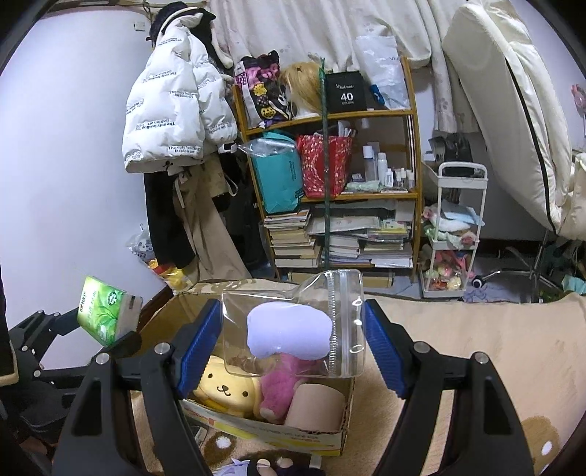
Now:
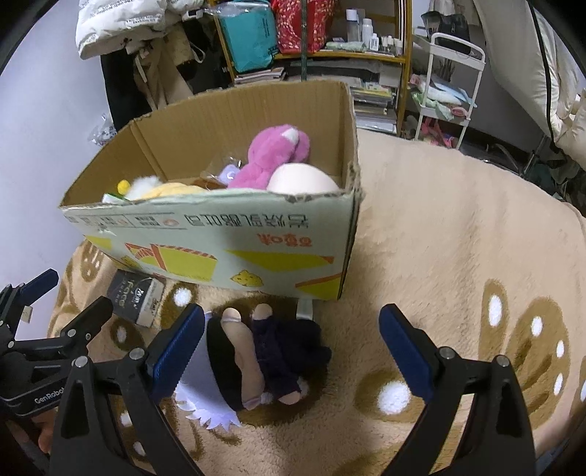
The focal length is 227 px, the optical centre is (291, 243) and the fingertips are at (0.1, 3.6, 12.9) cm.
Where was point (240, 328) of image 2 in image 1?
[270, 471]
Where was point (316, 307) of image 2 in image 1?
[324, 460]
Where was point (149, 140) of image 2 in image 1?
[192, 307]
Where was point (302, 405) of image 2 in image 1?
out of view
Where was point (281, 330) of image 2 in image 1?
[298, 472]
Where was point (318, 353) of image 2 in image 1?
out of view
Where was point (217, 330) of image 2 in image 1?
[253, 471]
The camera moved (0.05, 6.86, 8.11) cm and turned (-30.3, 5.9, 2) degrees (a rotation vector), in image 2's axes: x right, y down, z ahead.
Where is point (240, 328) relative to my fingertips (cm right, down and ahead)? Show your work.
Match in image 1: (270, 471)
Lens distortion: too large to triangulate
Depth ~ 13.8 cm
Right of the camera ~ -3.3 cm
Down from the camera ~ 5.6 cm
Offset = (right, down, depth) - fingertips = (-3.3, 5.6, 13.8) - (0.1, 3.6, 12.9) = (-3.4, 2.0, 0.9) cm
Would closing now pinch that exact spot? no
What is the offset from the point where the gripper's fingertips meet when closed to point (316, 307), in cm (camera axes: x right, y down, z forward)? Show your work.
Match in image 1: (324, 460)
Lens distortion: too large to triangulate
Depth ~ 16.8 cm
Right of the camera ~ 1.9 cm
Down from the camera ~ 4.9 cm
Offset = (right, down, depth) - fingertips = (1.9, 4.9, 16.8) - (0.1, 3.6, 12.9) = (1.8, 1.3, 3.9) cm
Would closing now pinch that exact spot? no
